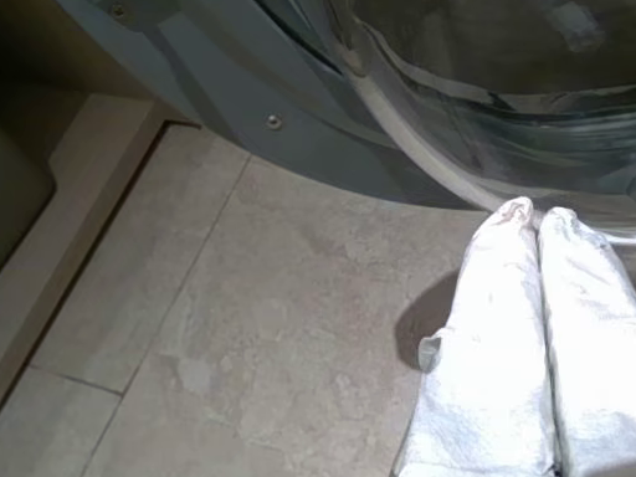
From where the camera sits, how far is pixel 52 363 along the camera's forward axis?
998 mm

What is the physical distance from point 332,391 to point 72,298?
36.2cm

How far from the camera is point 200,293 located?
0.976 m

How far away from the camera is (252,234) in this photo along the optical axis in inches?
39.05

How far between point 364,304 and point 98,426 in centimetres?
32.1

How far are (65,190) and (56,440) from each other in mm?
305

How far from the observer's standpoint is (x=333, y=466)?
2.674 ft

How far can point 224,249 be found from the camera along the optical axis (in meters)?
0.996

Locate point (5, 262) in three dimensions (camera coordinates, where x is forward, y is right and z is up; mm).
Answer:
(1046, -367, -32)

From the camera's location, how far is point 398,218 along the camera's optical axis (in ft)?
3.075

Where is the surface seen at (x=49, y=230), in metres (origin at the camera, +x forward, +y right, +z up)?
(1.047, -0.318, 0.007)

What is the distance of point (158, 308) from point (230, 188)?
17.1 cm

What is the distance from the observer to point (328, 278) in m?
0.926

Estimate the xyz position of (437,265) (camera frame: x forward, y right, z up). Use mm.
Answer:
(884, 128, -30)

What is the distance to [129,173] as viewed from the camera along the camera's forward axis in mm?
1087

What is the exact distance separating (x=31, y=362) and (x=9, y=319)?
0.180ft

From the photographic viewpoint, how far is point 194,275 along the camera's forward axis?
0.991 meters
